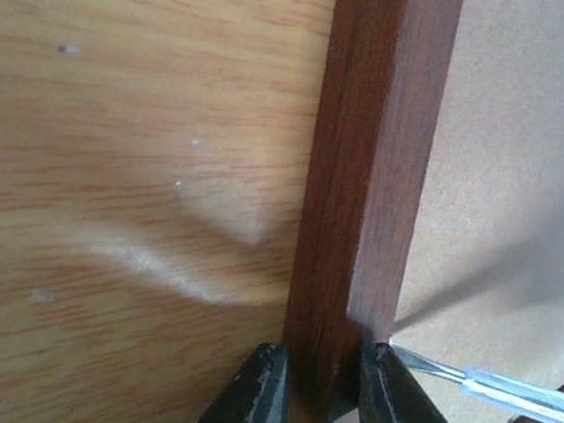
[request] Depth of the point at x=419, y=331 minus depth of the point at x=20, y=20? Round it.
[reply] The gap is 7 centimetres.
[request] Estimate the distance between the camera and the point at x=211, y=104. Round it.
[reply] Maybe 8 centimetres.
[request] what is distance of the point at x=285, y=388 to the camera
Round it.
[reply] 9 centimetres.
